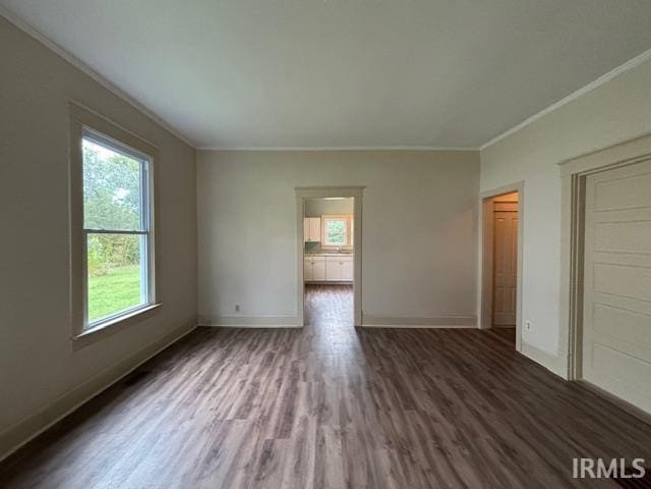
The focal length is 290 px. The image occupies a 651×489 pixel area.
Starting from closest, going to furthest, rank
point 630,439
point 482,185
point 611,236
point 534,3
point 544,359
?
1. point 534,3
2. point 630,439
3. point 611,236
4. point 544,359
5. point 482,185

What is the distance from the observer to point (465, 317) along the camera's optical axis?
4480 millimetres

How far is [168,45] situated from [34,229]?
160 cm

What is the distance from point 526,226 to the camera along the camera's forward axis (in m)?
3.42

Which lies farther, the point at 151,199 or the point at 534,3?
the point at 151,199

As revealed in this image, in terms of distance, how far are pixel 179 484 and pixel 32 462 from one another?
3.27 ft

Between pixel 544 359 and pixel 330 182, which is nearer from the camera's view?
pixel 544 359

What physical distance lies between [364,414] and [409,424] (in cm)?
34

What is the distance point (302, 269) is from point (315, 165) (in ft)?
5.41

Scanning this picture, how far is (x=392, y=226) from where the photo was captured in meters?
4.52

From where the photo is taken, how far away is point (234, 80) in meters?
2.54

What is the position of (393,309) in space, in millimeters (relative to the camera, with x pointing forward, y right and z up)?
(4531, 1072, -1023)

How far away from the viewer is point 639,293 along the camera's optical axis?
2.29m

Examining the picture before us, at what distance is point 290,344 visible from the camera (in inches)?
148

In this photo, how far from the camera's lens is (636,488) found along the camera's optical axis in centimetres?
160

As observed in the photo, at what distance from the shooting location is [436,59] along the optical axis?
221 centimetres

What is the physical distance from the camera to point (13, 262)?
72.5 inches

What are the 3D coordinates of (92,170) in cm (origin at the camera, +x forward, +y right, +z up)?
(253, -207, 65)

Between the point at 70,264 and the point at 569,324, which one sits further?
the point at 569,324

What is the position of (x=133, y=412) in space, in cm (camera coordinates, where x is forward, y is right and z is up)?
(227, -152, -133)

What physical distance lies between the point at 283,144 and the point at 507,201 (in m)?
3.59

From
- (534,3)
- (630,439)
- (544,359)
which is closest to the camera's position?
(534,3)

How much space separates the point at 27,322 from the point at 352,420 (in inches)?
93.2
